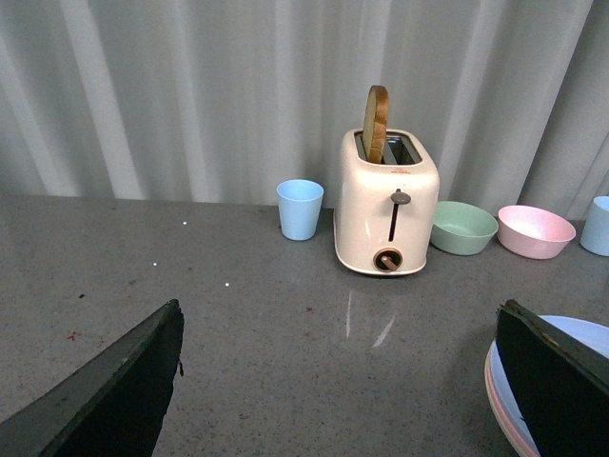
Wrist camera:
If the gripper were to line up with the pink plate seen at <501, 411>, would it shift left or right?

Right.

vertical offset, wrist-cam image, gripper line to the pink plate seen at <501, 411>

Down 25.1 centimeters.

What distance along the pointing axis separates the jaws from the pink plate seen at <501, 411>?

Approx. 14.4 centimeters.

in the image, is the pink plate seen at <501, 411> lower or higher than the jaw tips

Lower.

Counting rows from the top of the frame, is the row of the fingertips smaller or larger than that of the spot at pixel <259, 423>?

Smaller.

